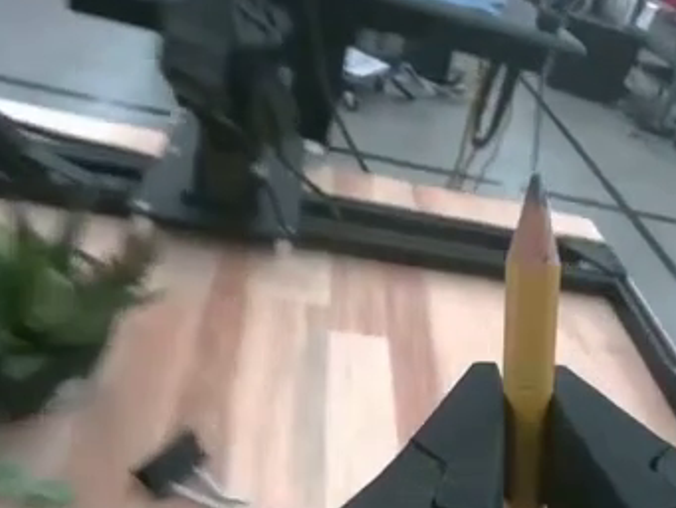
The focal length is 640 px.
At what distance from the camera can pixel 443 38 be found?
97.5cm

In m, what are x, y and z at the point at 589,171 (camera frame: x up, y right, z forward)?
(0.459, 1.390, 3.404)

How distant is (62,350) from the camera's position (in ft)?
1.112

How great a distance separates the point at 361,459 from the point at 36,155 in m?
0.345

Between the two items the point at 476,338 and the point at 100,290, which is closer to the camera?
the point at 100,290

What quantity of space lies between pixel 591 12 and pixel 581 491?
500.3cm

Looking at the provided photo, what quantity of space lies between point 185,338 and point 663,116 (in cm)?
469.1

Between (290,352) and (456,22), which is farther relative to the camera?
(456,22)

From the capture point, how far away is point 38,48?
3048 mm

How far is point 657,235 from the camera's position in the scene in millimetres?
2947

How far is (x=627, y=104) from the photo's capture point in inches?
178.46

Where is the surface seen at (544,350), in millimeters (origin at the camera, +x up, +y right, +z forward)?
(-14, 29, 87)

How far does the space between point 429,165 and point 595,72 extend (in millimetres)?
2364

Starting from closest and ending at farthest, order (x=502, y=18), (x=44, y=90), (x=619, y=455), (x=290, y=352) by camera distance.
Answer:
1. (x=619, y=455)
2. (x=290, y=352)
3. (x=502, y=18)
4. (x=44, y=90)

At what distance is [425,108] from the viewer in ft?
12.029

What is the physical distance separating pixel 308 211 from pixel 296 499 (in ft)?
0.978

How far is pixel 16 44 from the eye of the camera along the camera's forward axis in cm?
304.0

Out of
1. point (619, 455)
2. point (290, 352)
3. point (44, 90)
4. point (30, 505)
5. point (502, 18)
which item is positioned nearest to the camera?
point (619, 455)

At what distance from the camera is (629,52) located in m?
4.431

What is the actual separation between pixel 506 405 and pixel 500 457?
0.017 metres

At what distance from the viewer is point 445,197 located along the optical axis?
71.7 cm

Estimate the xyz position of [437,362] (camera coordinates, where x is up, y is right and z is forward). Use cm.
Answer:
(-8.0, 7.4, 46.9)

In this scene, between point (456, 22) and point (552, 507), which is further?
point (456, 22)
